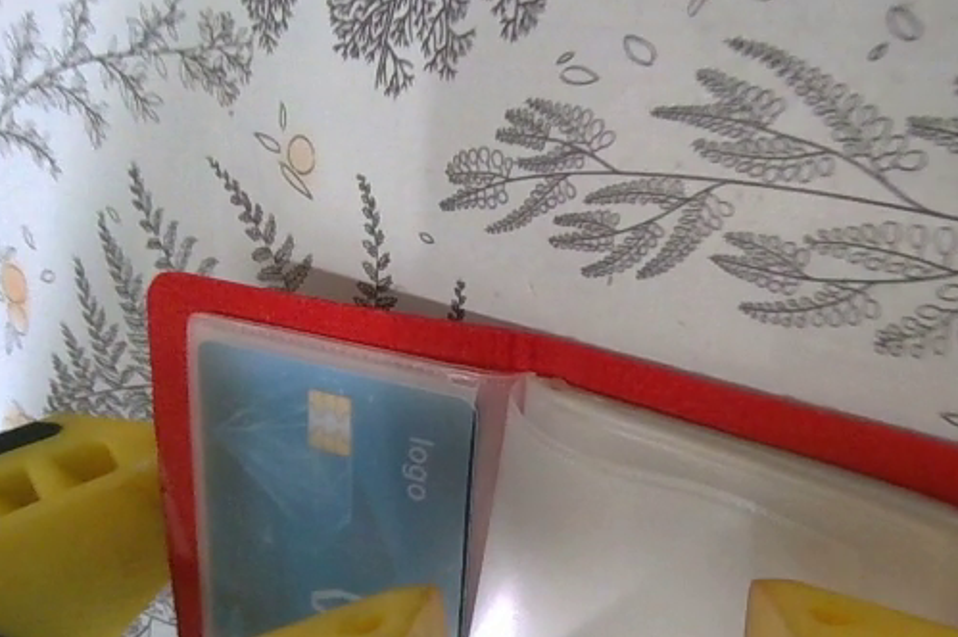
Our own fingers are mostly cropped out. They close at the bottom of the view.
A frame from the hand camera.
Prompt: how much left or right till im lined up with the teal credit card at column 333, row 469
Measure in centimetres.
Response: Left 4.6 cm

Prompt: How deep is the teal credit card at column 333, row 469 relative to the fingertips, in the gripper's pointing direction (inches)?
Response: ~1.6 in

